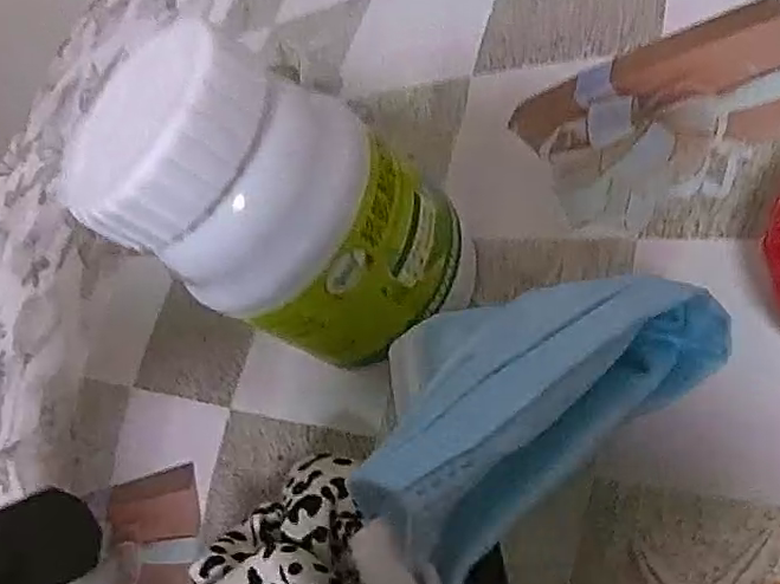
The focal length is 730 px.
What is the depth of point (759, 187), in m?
0.16
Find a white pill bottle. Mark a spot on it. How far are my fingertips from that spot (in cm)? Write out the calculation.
Where the fingertips would meet: at (425, 556), depth ≈ 12.9 cm
White pill bottle: at (251, 182), depth ≈ 14.0 cm
Forward = object depth − fingertip depth = 14.0 − 12.9 = 1.1 cm
Right of the fingertips ≈ -3.5 cm
Down from the fingertips ≈ -7.1 cm
Distance = √(forward² + right² + down²) = √(1.1² + (-3.5)² + (-7.1)²) = 8.0 cm
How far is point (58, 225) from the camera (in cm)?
40.0
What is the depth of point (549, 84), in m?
0.21
